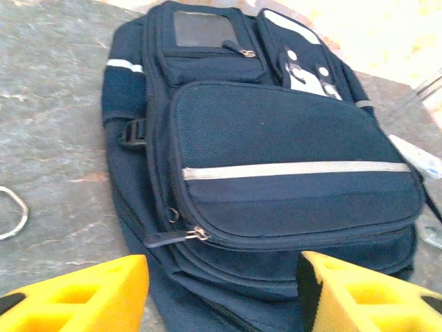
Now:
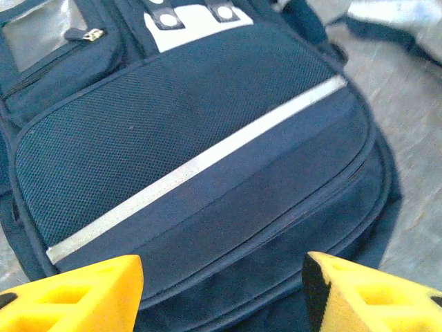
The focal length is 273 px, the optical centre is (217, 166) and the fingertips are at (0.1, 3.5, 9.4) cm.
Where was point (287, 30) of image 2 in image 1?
[373, 121]
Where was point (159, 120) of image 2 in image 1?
[281, 127]
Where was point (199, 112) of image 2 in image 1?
[308, 137]
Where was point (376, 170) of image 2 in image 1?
[410, 239]
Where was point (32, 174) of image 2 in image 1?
[187, 115]
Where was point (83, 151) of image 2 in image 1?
[227, 120]
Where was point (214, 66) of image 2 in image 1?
[324, 115]
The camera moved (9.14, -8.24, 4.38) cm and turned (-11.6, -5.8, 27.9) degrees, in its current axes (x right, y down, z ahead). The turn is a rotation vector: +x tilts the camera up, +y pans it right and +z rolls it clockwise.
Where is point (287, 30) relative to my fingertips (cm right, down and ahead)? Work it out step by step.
In image 1: (373, 121)
Lens distortion: small
With the camera's turn undone = (373, 121) rotated by (11.6, 5.8, -27.9) degrees = (366, -29)
Disparity in x = 366 - 287 = 79 px
Pixels from centre = 366 - 217 = 149 px
Depth = (focal length · move right - pixels from centre · move ahead) / disparity = (273 · 9.14 - 149 · 4.38) / 79 = (2495.22 - 652.62) / 79 = 1842.6 / 79 = 23.3 cm
Right of the camera ≈ 6.1 cm
Down from the camera ≈ -11.7 cm
From the fingertips = (right, down, depth) - fingertips = (6.1, -11.7, 23.3) - (0.1, 3.5, 9.4) = (6.0, -15.2, 13.9) cm
Between the fingers? no
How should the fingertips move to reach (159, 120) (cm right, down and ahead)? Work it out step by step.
In image 1: (281, 127)
Lens distortion: small
With the camera's turn undone = (281, 127) rotated by (11.6, 5.8, -27.9) degrees = (273, 33)
Disparity in x = 273 - 159 = 114 px
Pixels from centre = 273 - 217 = 56 px
Depth = (focal length · move right - pixels from centre · move ahead) / disparity = (273 · 9.14 - 56 · 4.38) / 114 = (2495.22 - 245.28) / 114 = 2249.94 / 114 = 19.7 cm
Right of the camera = (x - centre x) · depth / focal length = (159 - 217) · 19.7 / 273 = -4.2 cm
Down from the camera = (y - centre y) · depth / focal length = (120 - 166) · 19.7 / 273 = -3.3 cm
From the fingertips = (right, down, depth) - fingertips = (-4.2, -3.3, 19.7) - (0.1, 3.5, 9.4) = (-4.3, -6.8, 10.3) cm
Between the fingers? no
